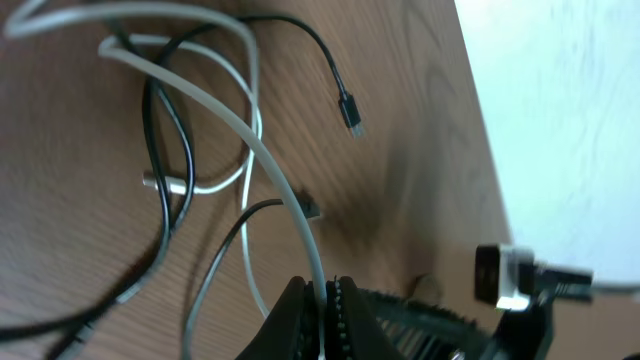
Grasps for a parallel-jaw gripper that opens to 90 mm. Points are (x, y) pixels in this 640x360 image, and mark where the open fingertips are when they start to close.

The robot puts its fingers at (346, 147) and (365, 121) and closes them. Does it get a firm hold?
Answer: No

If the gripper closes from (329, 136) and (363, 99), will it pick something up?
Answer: Yes

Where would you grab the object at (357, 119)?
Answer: [[333, 121], [355, 96]]

